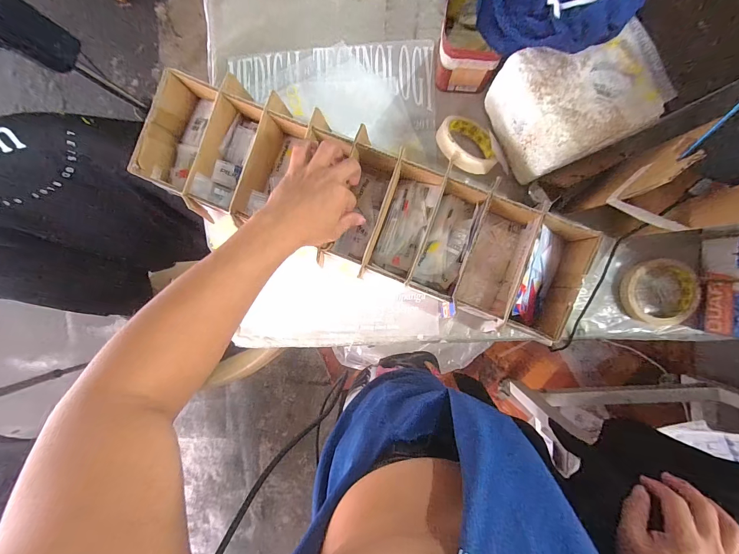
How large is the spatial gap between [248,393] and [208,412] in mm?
204

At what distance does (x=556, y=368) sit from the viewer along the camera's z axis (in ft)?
4.041

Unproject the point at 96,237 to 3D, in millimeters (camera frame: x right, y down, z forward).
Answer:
(-570, -83, 685)

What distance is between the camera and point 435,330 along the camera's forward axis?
1.646 ft

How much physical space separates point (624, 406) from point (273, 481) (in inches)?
55.86

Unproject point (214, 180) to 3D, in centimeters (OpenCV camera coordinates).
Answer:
(-22.9, -14.4, 48.6)

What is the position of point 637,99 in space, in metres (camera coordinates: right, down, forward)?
(0.303, -0.201, 0.371)

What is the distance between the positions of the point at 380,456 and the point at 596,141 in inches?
17.45

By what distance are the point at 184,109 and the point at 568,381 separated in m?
1.420

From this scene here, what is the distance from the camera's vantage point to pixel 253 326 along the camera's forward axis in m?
0.533

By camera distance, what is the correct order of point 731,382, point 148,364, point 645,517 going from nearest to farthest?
point 148,364
point 645,517
point 731,382

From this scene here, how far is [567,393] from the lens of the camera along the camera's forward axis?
3.914 feet

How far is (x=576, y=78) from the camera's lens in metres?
0.377

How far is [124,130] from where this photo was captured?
0.618 m

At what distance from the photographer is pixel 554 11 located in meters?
0.366

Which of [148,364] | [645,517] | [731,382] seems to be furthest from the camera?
[731,382]

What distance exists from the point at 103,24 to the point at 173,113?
1.681 meters

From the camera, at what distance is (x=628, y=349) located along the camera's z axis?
1.317 m

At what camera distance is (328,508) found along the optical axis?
0.334 meters

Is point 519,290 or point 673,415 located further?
point 673,415

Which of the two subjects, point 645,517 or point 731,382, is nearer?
point 645,517

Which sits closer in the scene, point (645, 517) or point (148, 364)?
point (148, 364)

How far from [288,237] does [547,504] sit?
354 millimetres
